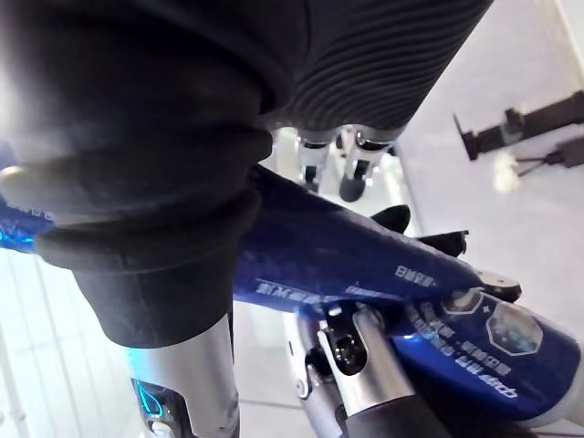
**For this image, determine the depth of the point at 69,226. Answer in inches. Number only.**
2.0

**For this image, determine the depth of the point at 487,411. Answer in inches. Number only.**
4.0

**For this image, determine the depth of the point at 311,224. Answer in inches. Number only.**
3.6

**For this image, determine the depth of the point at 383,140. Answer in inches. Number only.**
5.1

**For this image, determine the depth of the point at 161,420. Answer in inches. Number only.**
2.9

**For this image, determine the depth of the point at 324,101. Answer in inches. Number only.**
3.3

